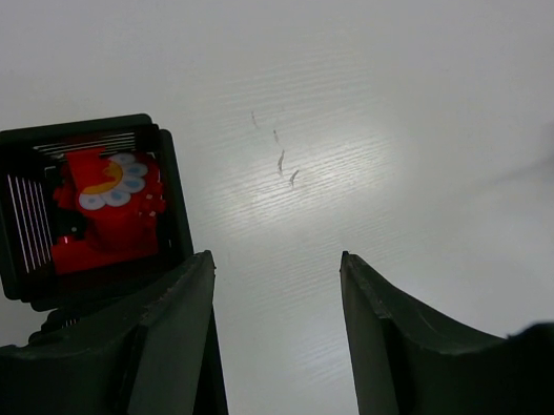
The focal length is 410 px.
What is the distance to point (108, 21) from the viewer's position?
303 millimetres

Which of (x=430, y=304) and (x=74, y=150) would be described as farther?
(x=430, y=304)

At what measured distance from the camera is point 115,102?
0.996 feet

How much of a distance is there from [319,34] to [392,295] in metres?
0.31

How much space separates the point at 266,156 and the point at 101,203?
0.14m

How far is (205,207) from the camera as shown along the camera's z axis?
0.32 meters

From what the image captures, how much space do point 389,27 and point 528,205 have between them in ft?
0.77

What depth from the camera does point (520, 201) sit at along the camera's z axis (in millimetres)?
420

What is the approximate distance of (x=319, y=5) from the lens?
353 millimetres

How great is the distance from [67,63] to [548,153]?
0.47 m

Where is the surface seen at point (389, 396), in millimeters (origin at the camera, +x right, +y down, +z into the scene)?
(22, 37, 80)

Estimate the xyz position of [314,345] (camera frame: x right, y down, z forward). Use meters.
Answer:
(0.032, 0.117, 0.348)

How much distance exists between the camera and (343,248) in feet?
1.17

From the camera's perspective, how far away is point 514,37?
42.0 cm

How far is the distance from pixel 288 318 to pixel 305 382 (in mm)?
58

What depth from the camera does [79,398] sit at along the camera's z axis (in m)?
0.06

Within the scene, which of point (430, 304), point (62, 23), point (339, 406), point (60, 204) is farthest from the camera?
point (430, 304)

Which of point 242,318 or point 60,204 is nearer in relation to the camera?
point 60,204

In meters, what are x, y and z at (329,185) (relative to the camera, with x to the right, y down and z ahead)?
(0.045, -0.019, 0.354)

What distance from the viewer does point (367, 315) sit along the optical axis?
0.10m

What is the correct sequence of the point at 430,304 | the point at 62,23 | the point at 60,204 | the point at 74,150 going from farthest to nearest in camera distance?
the point at 430,304 → the point at 62,23 → the point at 60,204 → the point at 74,150

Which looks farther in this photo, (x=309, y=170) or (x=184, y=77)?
(x=309, y=170)

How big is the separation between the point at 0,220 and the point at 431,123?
34.7 cm
